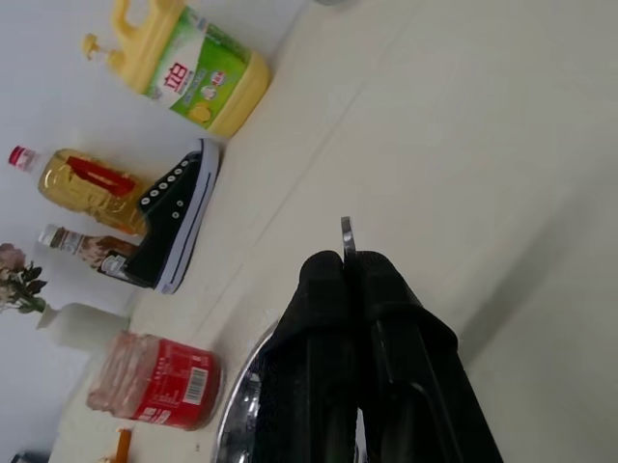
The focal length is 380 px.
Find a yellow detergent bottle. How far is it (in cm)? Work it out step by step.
Position in the image: (177, 60)
Opposite edges: (151, 98), (206, 20)
Size in the image = √((206 − 151)² + (98 − 20)²) = 95 px
Actual size ≈ 14.2 cm
Depth = focal length × actual size / size in the image = 380 × 14.2 / 95 = 56.8 cm
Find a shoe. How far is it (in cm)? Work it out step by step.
Position in the image: (172, 206)
Opposite edges: (140, 201), (201, 221)
Size in the image = √((201 − 140)² + (221 − 201)²) = 64 px
Actual size ≈ 9.2 cm
Depth = focal length × actual size / size in the image = 380 × 9.2 / 64 = 54.6 cm
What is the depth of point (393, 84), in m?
0.261
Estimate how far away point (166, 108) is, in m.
0.651
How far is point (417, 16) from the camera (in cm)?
27.2
